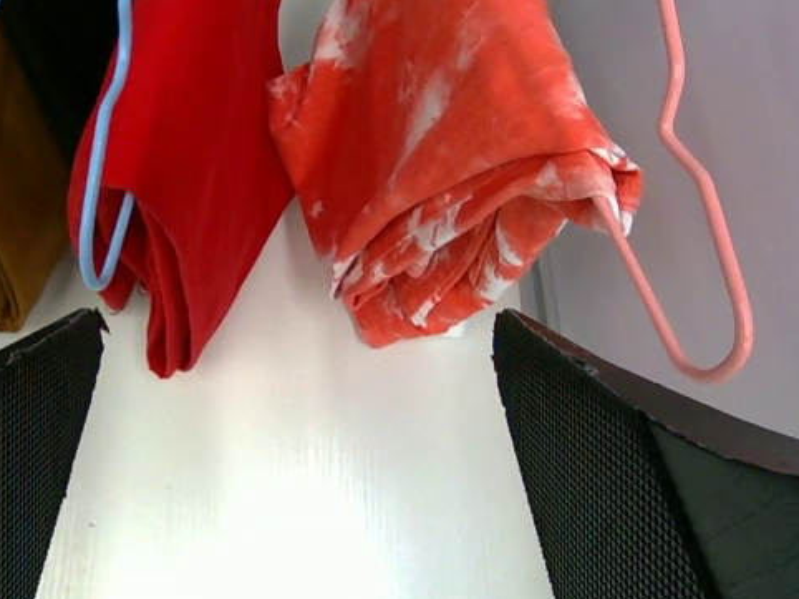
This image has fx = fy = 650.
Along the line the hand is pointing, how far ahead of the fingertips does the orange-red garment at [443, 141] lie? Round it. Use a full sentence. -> Measured along the approach axis, the fingertips are short of the orange-red garment at [443, 141] by 14 centimeters.
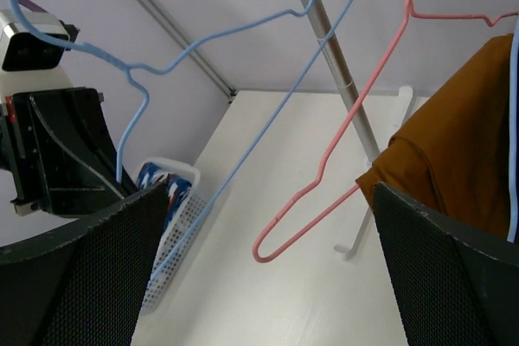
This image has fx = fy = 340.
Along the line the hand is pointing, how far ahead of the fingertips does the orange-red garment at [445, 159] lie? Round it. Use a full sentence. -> Measured along the approach axis, the fingertips are short of the orange-red garment by 11 centimeters.
